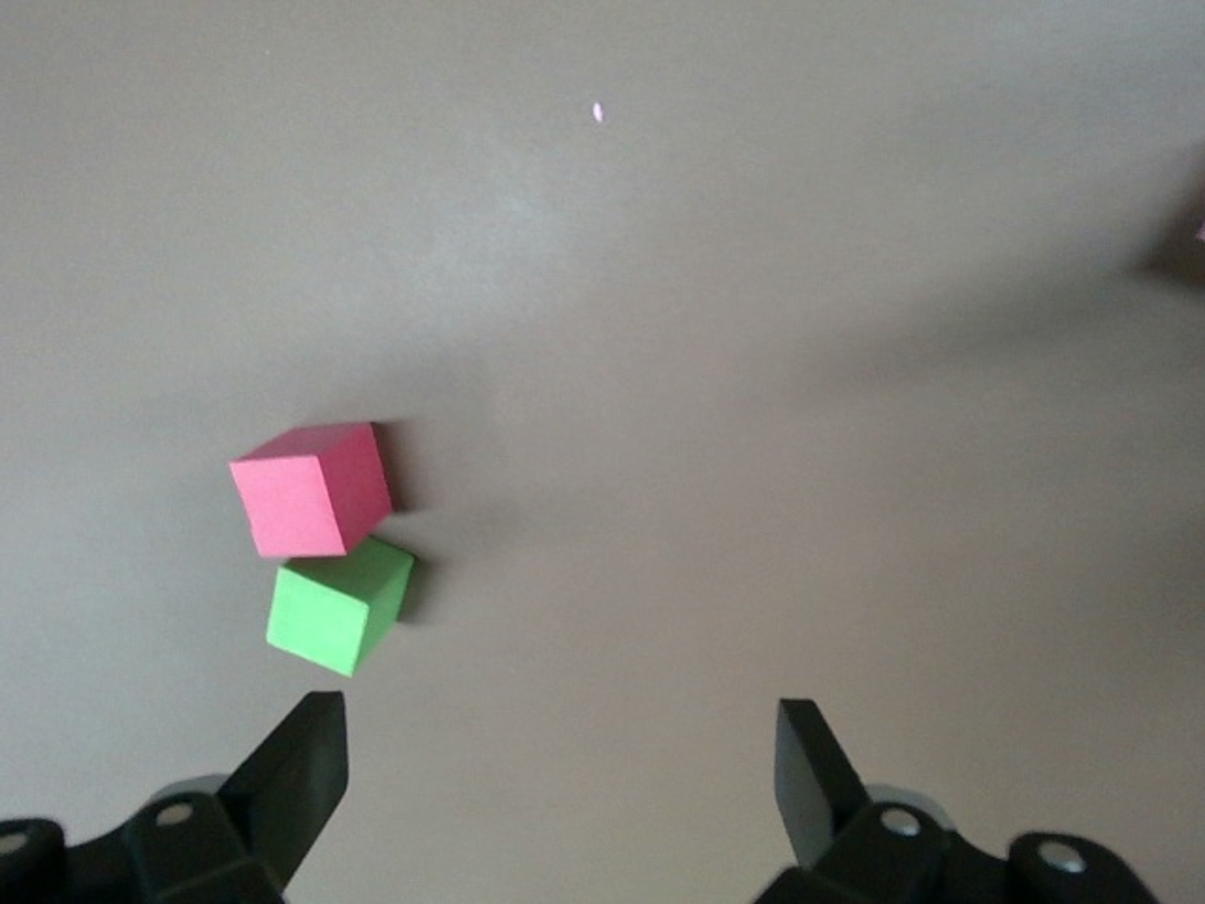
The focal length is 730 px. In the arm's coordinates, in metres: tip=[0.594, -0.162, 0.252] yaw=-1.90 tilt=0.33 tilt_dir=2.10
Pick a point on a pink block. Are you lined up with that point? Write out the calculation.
Pink block: pixel (311, 484)
Spot straight below the gripper: (692, 418)
Gap right in the image ≈ -0.203 m
Gap up in the image ≈ -0.030 m
Image right, in the arm's axes = (cos(yaw), sin(yaw)) = (cos(-1.90), sin(-1.90)) = (-0.323, -0.946)
Image up, in the arm's axes = (-sin(yaw), cos(yaw)) = (0.946, -0.323)
Move = gap right · image right + gap up · image up = -0.203 · (-0.323, -0.946) + (-0.030) · (0.946, -0.323) = (0.037, 0.202) m
Target = tip + move = (0.594, -0.162) + (0.037, 0.202) = (0.631, 0.040) m
Distance to move = √(0.037² + 0.202²) = 0.205 m
Lined up (within 0.02 m)? 0.205 ≥ 0.02, so no
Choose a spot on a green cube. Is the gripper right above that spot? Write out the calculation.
Green cube: pixel (336, 607)
Spot straight below the gripper: (692, 418)
Gap right in the image ≈ -0.203 m
Gap up in the image ≈ -0.109 m
Image right, in the arm's axes = (cos(yaw), sin(yaw)) = (cos(-1.90), sin(-1.90)) = (-0.323, -0.946)
Image up, in the arm's axes = (-sin(yaw), cos(yaw)) = (0.946, -0.323)
Move = gap right · image right + gap up · image up = -0.203 · (-0.323, -0.946) + (-0.109) · (0.946, -0.323) = (-0.038, 0.227) m
Target = tip + move = (0.594, -0.162) + (-0.038, 0.227) = (0.556, 0.065) m
Distance to move = √((-0.038)² + 0.227²) = 0.230 m
Lined up (within 0.02 m)? 0.230 ≥ 0.02, so no
